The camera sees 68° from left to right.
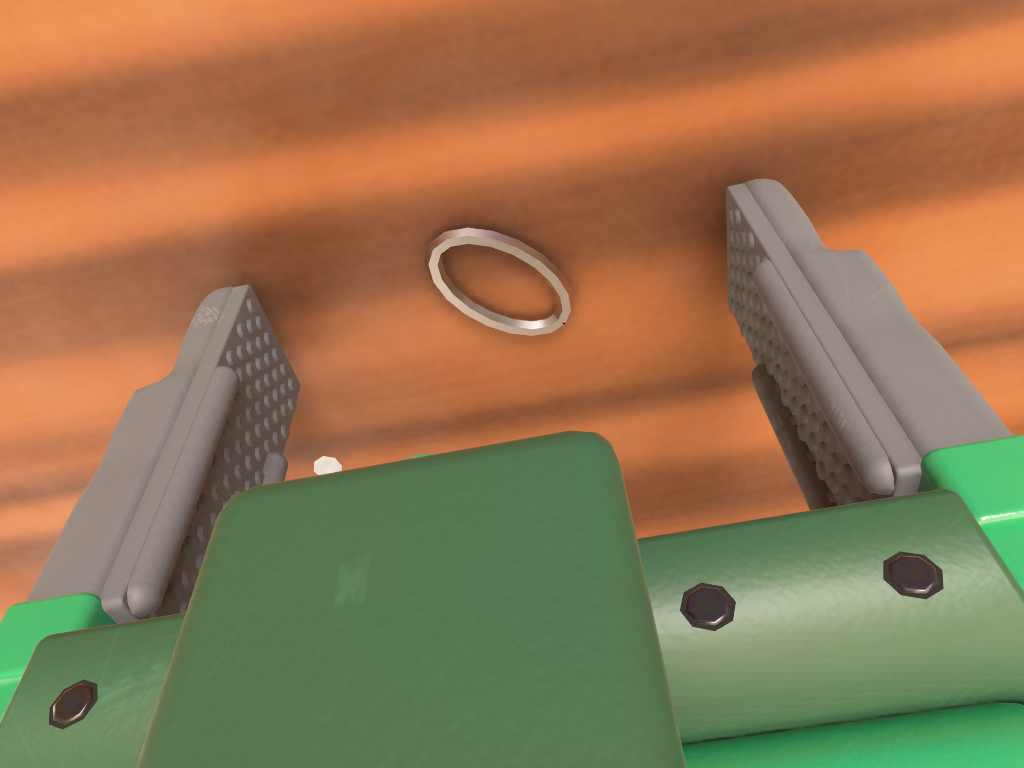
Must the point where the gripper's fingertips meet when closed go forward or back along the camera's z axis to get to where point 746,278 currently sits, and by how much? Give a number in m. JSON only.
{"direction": "back", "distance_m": 0.019}

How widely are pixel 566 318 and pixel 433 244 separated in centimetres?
3.3

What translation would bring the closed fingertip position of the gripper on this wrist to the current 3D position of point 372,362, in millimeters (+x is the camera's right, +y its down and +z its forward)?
(-29, 14, 18)

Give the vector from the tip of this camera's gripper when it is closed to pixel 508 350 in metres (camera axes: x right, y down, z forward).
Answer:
(0.003, 0.011, 0.018)

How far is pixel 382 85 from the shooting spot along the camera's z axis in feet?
0.442

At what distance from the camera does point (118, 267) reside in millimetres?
156

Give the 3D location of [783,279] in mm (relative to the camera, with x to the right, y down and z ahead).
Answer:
(42, -16, 118)

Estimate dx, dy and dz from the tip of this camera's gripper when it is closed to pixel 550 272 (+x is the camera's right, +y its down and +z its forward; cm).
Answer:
(1.1, -0.4, 0.1)

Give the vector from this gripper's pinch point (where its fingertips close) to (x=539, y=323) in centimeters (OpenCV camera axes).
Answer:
(0.9, 0.5, 1.0)

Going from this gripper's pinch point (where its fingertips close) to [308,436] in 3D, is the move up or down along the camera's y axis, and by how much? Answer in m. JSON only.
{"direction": "down", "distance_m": 0.032}

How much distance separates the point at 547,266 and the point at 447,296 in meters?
0.022

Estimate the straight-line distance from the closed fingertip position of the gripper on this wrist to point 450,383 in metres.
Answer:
0.032

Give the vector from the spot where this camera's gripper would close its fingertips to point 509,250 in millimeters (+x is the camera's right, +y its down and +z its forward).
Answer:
(3, -8, -3)

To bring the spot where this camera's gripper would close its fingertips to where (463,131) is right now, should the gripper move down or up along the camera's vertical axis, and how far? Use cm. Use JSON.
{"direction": "up", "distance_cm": 2.8}

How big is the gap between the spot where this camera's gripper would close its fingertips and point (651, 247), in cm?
3.4

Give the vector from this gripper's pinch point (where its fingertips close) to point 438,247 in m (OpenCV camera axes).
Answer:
(-0.011, -0.009, -0.005)

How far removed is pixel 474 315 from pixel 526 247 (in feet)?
0.064

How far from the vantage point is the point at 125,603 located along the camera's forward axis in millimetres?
96

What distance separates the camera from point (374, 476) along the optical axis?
0.187 feet

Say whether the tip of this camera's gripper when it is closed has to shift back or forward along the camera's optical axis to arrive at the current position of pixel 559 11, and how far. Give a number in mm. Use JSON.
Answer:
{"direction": "back", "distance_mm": 29}
